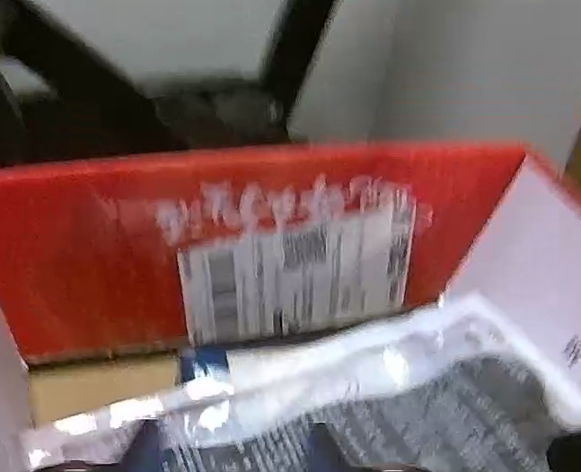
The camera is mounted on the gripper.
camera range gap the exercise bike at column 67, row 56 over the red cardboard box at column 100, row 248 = 49 cm.
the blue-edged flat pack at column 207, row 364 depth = 30 cm.
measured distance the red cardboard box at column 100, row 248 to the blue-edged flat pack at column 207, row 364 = 7 cm.
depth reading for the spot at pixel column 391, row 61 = 124 cm.
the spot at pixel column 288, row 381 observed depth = 30 cm.
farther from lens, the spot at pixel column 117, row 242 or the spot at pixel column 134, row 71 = The spot at pixel column 134, row 71.
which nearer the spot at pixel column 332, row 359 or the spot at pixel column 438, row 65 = The spot at pixel column 332, row 359.
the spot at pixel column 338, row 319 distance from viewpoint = 39 cm.
